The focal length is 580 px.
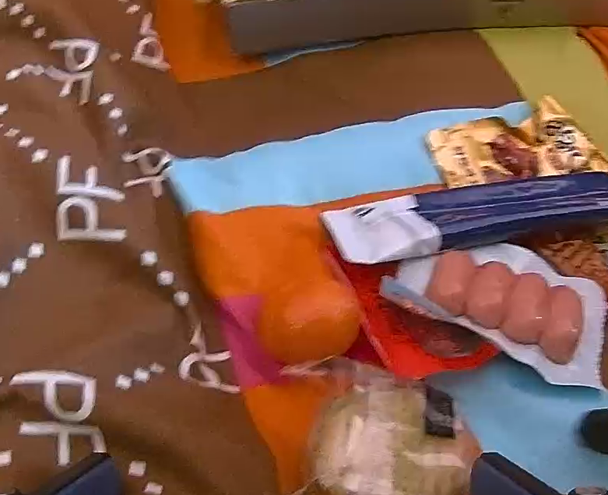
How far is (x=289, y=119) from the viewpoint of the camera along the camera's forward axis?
300 mm

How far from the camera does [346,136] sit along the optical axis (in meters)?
0.28

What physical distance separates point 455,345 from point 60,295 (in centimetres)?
14.3

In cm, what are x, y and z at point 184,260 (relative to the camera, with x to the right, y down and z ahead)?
(-4.8, 0.5, 23.0)

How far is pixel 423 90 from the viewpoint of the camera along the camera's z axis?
308mm

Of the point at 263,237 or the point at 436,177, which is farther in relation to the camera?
the point at 436,177

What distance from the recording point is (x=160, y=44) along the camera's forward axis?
0.31 meters

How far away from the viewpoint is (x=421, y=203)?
0.25 meters

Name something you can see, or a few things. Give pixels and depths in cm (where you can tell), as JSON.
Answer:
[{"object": "grey tray", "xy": [462, 5], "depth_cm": 32.1}, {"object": "clear-wrapped cake", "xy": [388, 469]}]

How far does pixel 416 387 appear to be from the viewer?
177mm

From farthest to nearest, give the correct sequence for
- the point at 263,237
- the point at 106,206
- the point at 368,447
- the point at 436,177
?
1. the point at 436,177
2. the point at 263,237
3. the point at 106,206
4. the point at 368,447

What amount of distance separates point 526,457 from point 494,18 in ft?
0.88

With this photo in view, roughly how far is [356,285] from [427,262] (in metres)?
0.03

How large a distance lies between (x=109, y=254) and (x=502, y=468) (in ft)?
0.49

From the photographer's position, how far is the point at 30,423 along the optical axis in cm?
15.2

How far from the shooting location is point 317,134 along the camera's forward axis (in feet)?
0.95

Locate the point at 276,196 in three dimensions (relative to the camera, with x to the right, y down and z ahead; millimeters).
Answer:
(-12, -22, 258)

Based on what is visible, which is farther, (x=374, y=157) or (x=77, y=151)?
(x=374, y=157)
